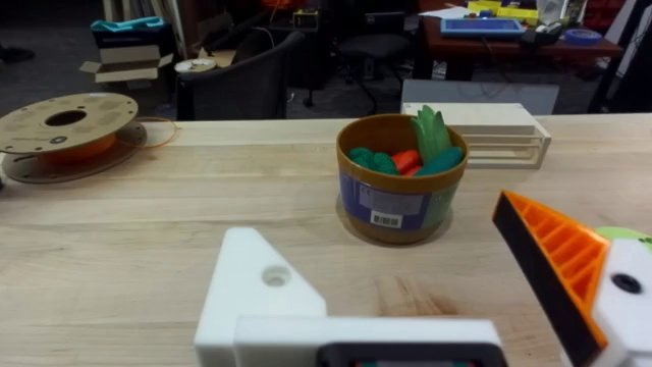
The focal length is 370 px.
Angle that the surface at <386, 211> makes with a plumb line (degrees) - 4°
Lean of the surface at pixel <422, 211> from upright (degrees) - 5°
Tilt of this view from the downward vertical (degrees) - 54°
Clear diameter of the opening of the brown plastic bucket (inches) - 5.1 in
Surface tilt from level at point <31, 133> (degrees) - 1°
